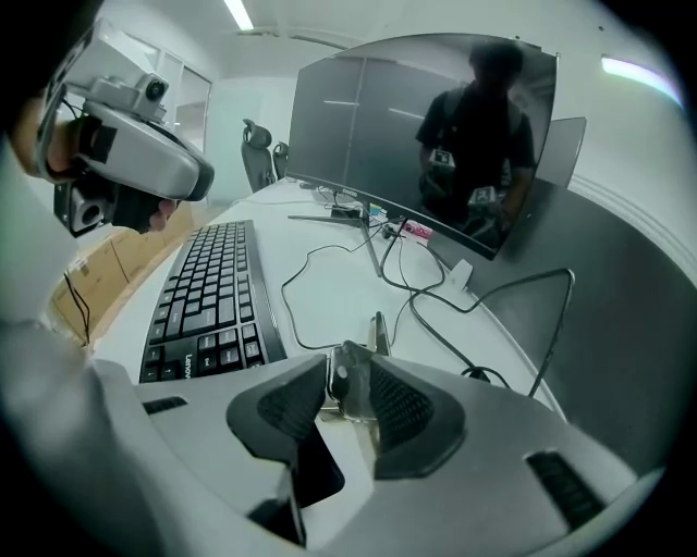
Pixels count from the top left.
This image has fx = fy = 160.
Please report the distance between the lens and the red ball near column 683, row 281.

I don't see the red ball anywhere in the frame.

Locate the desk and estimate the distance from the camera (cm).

column 326, row 286, 24.0 centimeters

